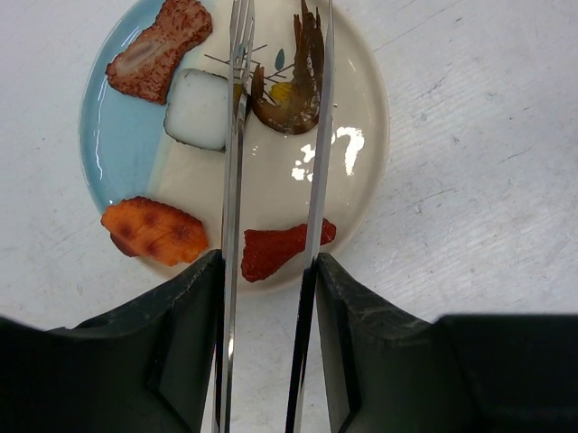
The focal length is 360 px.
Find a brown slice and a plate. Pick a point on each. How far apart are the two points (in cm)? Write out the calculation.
Brown slice: at (145, 227), depth ≈ 22.8 cm
Plate: at (131, 160), depth ≈ 24.8 cm
Offset in the image plane ≈ 5.1 cm
Depth offset = 24.8 - 22.8 = 2.0 cm
Straight-line distance = √(offset in the image plane² + depth offset²) = √(5.1² + 2.0²) = 5.5 cm
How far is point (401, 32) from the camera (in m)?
0.21
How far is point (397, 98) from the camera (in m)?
0.22
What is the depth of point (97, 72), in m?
0.24
